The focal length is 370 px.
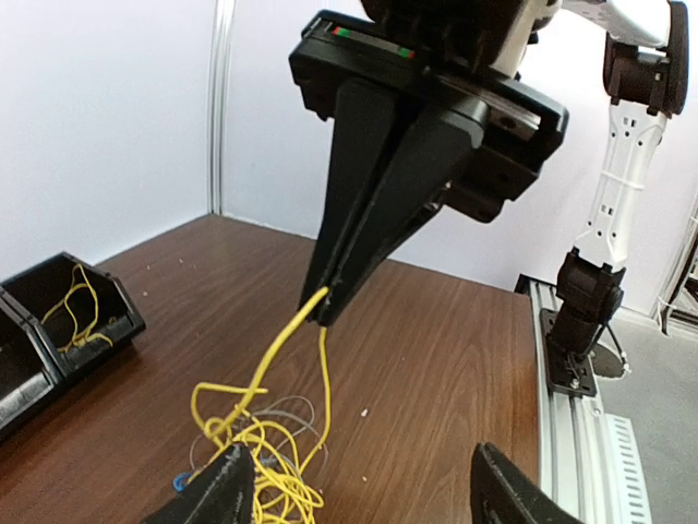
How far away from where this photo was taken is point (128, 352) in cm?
36.5

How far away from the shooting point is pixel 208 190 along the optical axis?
2.644 feet

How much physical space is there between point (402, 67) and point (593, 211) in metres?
0.364

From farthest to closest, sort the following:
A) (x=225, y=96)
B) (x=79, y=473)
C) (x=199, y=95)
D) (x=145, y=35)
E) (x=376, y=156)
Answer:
(x=225, y=96) → (x=199, y=95) → (x=145, y=35) → (x=79, y=473) → (x=376, y=156)

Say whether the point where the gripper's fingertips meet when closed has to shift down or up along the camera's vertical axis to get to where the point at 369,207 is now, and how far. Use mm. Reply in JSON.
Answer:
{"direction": "up", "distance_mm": 73}

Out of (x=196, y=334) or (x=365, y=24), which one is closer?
(x=365, y=24)

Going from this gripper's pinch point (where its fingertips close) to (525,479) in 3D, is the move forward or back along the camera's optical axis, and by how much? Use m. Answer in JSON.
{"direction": "back", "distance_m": 0.024}

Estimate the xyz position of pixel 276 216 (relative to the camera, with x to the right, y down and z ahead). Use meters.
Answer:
(-0.181, -0.124, 0.794)

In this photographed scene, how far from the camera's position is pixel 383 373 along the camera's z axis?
0.399 meters

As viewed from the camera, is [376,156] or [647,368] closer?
[376,156]

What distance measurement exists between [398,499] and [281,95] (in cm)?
71.1

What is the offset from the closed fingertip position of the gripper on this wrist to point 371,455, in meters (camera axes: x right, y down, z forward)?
(0.011, 0.109, 0.205)

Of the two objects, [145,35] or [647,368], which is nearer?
[647,368]

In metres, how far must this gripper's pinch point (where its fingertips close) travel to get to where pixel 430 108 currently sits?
0.107

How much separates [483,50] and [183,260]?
589mm

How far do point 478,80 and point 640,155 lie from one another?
0.332 m

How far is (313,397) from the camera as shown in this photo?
0.355 meters

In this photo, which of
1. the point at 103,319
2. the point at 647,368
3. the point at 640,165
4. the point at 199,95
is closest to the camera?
the point at 640,165

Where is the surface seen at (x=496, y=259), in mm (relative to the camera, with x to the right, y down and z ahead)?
(265, -26, 667)

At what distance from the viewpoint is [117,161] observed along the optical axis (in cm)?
54.3

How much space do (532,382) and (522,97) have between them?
386 mm

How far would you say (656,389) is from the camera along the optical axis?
1.259ft

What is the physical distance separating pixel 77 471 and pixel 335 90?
346mm

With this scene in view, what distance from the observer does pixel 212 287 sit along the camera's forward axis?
51.5 cm

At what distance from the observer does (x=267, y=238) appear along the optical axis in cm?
70.1

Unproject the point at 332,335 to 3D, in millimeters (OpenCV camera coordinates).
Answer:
(-33, 78, 452)

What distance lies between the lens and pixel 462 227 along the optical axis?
26.32 inches
